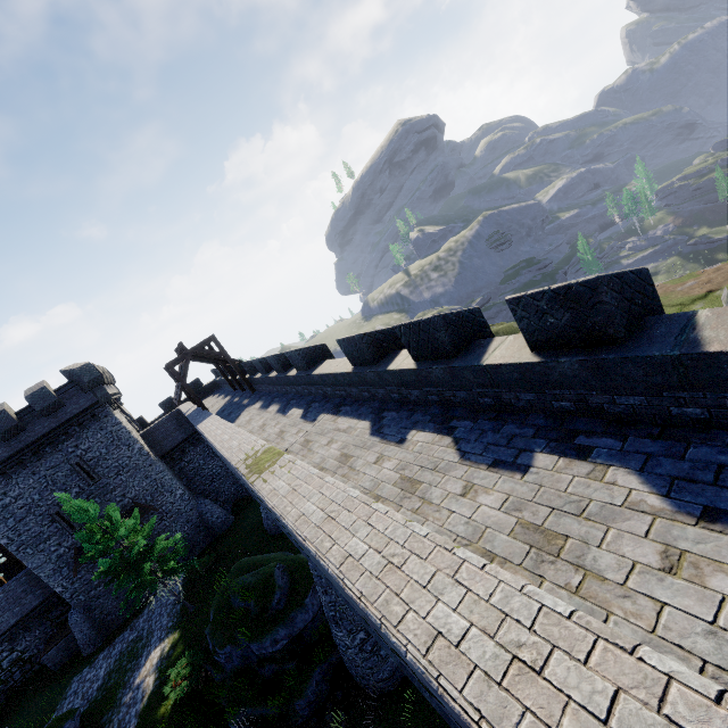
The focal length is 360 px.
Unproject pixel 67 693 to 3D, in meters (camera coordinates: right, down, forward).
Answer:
(-18.57, 20.64, 22.81)

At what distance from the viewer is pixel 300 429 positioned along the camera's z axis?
39.7 feet

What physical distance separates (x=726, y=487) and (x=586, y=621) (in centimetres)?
248

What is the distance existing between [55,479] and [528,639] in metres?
33.3

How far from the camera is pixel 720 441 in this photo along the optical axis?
3990 mm

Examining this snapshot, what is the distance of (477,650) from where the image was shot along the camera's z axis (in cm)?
259

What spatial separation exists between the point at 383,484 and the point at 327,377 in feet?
19.6

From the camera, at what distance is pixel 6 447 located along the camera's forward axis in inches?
954

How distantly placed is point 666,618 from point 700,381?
7.97 feet

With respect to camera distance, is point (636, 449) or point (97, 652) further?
point (97, 652)

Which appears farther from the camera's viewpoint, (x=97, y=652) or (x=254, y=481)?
(x=97, y=652)

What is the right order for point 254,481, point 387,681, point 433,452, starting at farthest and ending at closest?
point 387,681 > point 254,481 > point 433,452

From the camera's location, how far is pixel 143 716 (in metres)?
17.7

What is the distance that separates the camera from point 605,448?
15.5ft

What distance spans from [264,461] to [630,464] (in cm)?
681

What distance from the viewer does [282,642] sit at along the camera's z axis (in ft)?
47.1

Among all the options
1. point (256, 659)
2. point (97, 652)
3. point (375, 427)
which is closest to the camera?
point (375, 427)

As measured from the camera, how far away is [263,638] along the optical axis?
14305mm

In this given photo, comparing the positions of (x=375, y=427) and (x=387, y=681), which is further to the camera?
(x=387, y=681)

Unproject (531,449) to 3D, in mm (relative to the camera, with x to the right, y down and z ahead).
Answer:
(2514, 1287, 5453)

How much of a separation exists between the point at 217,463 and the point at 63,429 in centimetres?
1206

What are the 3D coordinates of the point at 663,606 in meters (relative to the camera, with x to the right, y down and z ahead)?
(2.53, 2.05, 3.08)

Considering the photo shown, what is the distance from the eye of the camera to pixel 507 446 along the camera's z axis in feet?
19.1
